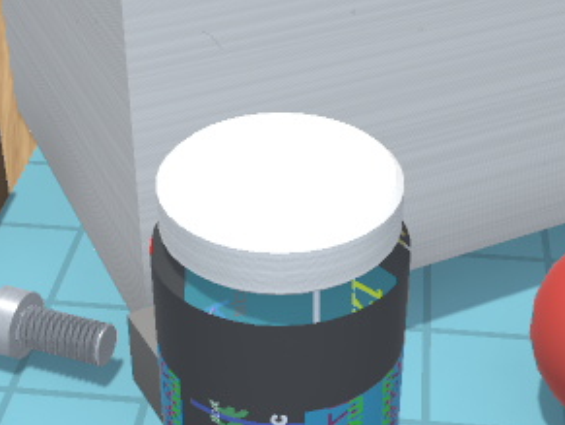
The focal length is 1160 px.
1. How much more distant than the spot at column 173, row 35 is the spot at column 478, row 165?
3.6 inches
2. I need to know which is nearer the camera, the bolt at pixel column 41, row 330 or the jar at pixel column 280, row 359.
the jar
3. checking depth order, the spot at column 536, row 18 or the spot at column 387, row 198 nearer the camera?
the spot at column 387, row 198
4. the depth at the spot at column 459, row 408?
16.1 inches
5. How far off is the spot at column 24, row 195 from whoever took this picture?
20.4 inches
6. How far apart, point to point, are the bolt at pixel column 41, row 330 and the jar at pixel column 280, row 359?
7.0 inches
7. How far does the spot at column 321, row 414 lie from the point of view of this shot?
10.8 inches
